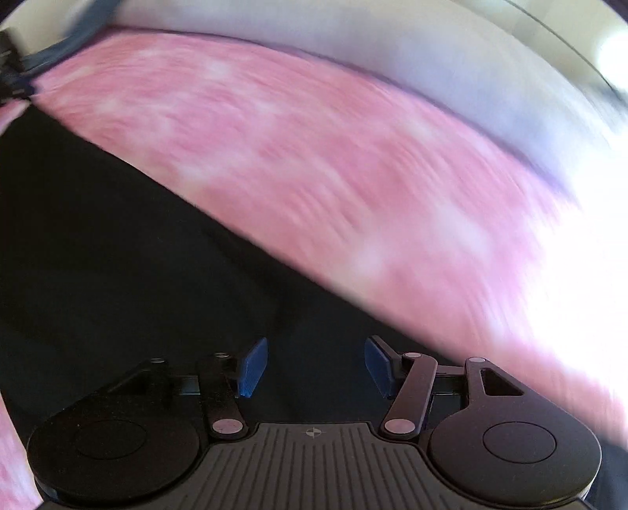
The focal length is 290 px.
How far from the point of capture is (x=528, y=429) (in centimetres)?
4.8

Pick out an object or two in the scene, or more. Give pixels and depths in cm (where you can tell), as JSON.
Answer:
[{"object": "black garment", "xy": [118, 255], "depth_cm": 20.4}, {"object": "pale striped cover", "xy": [432, 59]}, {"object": "pink bedspread", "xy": [353, 177]}]

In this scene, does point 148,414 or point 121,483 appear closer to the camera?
point 121,483

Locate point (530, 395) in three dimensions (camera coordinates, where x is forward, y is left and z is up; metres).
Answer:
(0.060, -0.061, -0.034)

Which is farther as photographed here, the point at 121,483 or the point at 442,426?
the point at 442,426

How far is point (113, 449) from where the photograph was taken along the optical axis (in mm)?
43

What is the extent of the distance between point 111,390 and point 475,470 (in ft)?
0.302

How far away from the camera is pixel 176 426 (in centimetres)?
5.5

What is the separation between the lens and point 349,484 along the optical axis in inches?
1.69

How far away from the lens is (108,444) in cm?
4.4

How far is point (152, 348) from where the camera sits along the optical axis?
0.181m

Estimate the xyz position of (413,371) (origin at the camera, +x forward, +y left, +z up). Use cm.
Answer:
(8.4, -3.2, -3.0)

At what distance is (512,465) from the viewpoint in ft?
0.129

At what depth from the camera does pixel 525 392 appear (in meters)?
0.063

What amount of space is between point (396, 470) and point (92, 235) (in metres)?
0.270

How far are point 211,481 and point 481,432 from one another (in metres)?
0.057

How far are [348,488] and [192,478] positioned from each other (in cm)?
2.8
